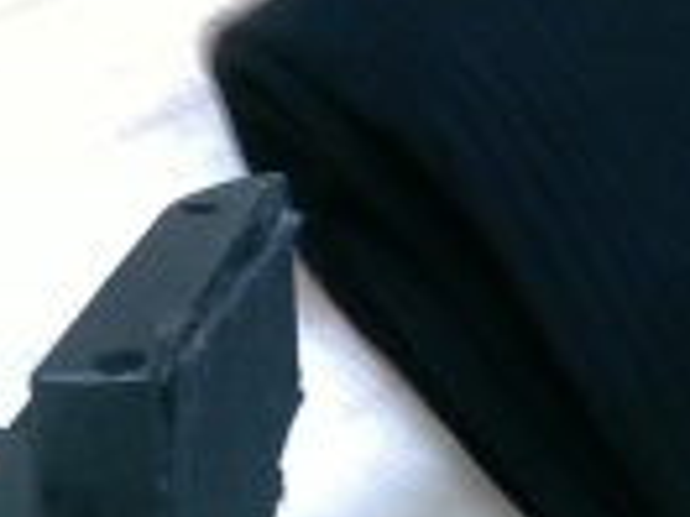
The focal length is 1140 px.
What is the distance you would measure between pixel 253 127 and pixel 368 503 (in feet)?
0.150

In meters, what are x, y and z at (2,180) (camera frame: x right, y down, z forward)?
(-0.043, -0.010, 0.150)

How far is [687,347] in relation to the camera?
12.1 centimetres

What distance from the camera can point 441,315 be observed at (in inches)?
4.96

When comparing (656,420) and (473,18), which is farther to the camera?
(473,18)

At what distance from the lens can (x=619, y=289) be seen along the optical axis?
4.77 inches

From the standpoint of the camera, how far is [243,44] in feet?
0.433

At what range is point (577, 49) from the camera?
137 millimetres

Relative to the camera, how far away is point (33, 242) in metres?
0.146

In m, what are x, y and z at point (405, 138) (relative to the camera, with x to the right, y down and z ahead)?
(0.007, -0.013, 0.122)

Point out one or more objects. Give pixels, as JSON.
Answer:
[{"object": "sock", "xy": [629, 44]}]

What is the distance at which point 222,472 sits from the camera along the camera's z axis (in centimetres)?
8.0

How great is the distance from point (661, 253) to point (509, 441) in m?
0.027

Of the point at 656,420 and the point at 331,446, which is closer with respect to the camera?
the point at 656,420

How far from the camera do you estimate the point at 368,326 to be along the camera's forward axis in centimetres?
13.1

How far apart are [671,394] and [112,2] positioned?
9.6cm
